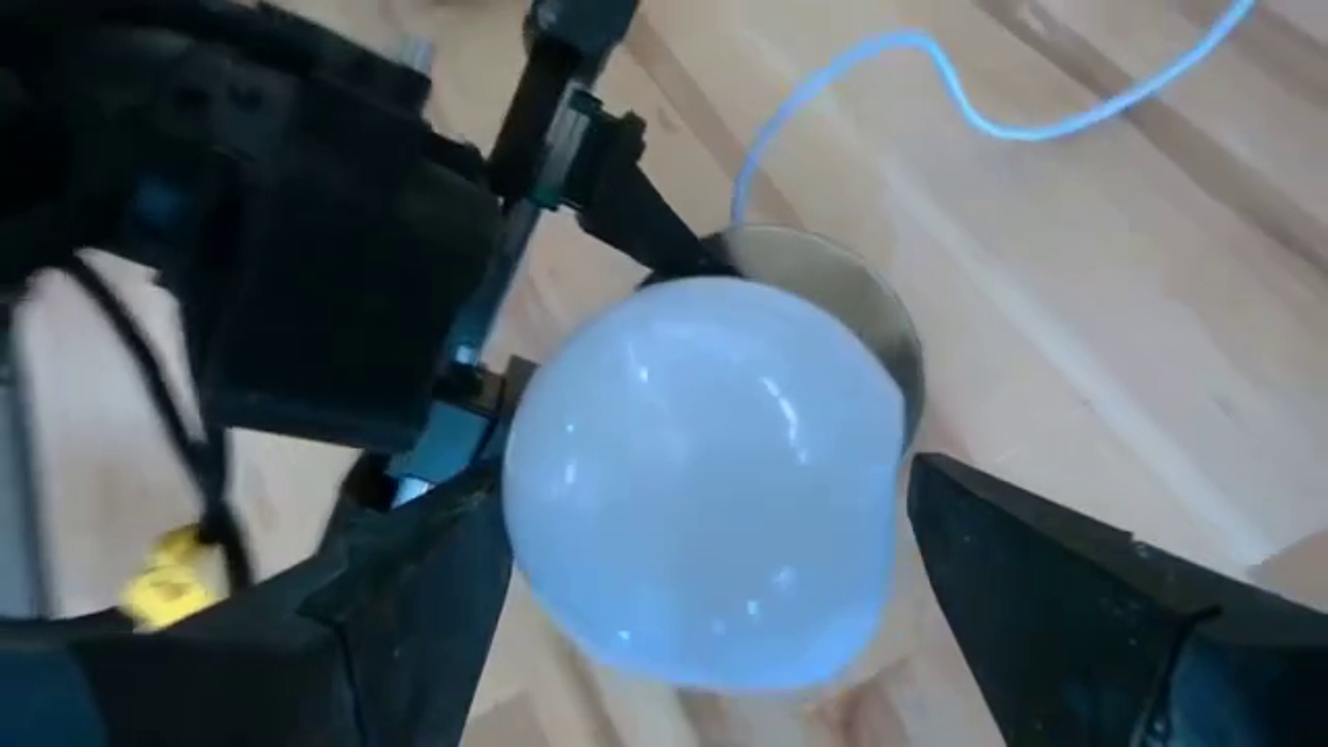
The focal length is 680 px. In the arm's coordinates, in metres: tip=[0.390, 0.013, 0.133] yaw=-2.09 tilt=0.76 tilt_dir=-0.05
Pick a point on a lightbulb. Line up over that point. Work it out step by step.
Lightbulb: pixel (704, 478)
Where the gripper would land: (727, 491)
Gap right in the picture ≈ 0.004 m
Gap up in the picture ≈ -0.001 m
Picture right, in the arm's axes = (cos(yaw), sin(yaw)) = (cos(-2.09), sin(-2.09)) = (-0.496, -0.868)
Picture up, in the arm's axes = (-sin(yaw), cos(yaw)) = (0.868, -0.496)
Move = gap right × picture right + gap up × picture up = 0.004 × (-0.496, -0.868) + (-0.001) × (0.868, -0.496) = (-0.003, -0.003) m
New position = tip + move = (0.390, 0.013) + (-0.003, -0.003) = (0.387, 0.010) m
Length of the move = √((-0.003)² + (-0.003)²) = 0.004 m
Already lined up (within 0.02 m)? 0.004 < 0.02, so yes
